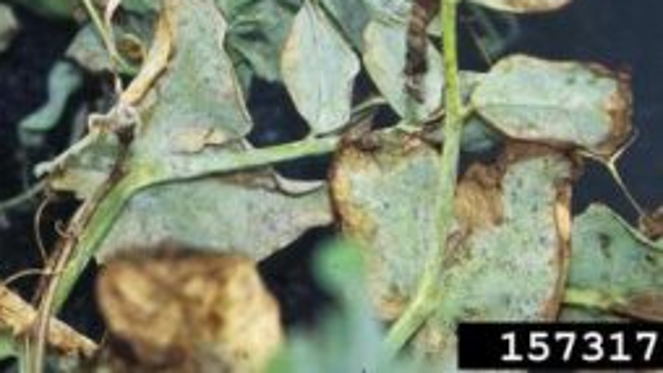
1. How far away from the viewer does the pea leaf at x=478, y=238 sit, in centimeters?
~56.3 centimeters
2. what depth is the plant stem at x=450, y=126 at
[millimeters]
~564 millimeters
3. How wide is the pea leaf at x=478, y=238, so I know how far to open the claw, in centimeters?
~4.2 centimeters
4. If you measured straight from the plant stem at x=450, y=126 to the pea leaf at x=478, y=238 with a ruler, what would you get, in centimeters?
~2.0 centimeters
